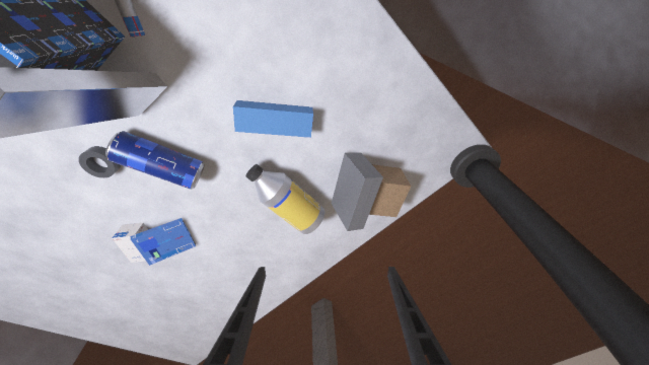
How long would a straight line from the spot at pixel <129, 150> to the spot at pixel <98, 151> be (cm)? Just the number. 8.1
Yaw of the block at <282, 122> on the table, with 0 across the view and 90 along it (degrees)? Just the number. 7
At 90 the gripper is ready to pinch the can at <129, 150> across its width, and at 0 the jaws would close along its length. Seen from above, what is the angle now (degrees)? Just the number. 30
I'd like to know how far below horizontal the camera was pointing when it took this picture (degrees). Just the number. 54
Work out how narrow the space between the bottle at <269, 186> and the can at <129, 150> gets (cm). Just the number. 7.4
